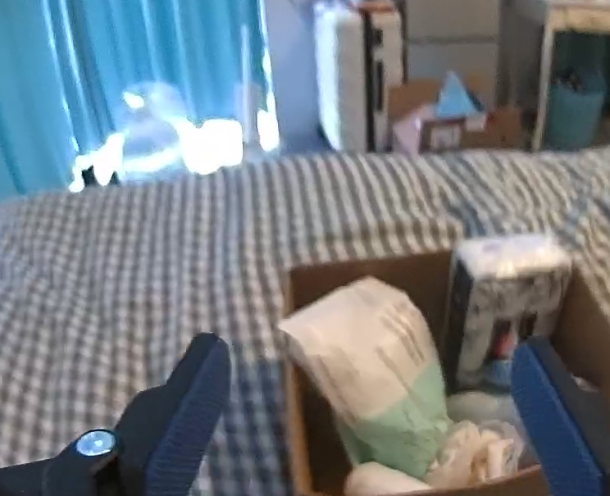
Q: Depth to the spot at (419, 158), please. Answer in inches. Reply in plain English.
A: The range from the camera to the spot at (419, 158) is 25.4in.
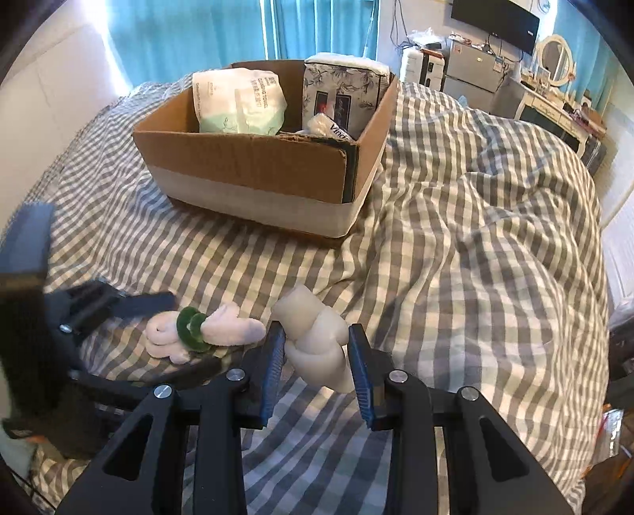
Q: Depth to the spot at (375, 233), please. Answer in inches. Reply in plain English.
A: The range from the camera to the spot at (375, 233) is 8.3in.
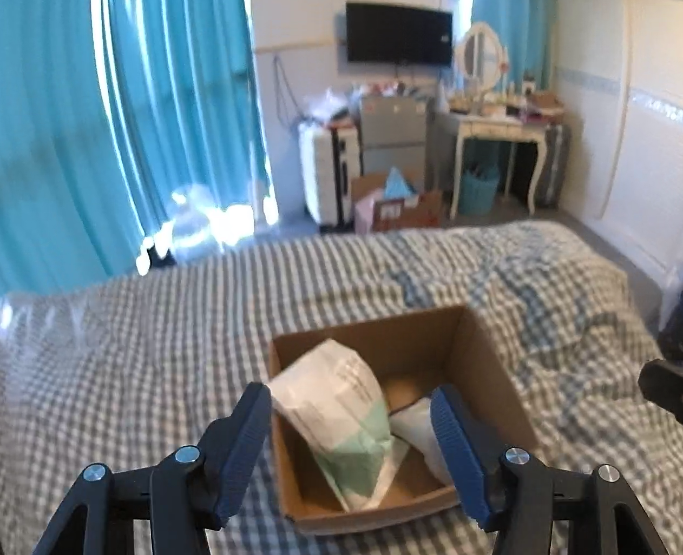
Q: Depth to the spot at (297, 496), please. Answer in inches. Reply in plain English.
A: The range from the camera to the spot at (297, 496) is 10.5in.
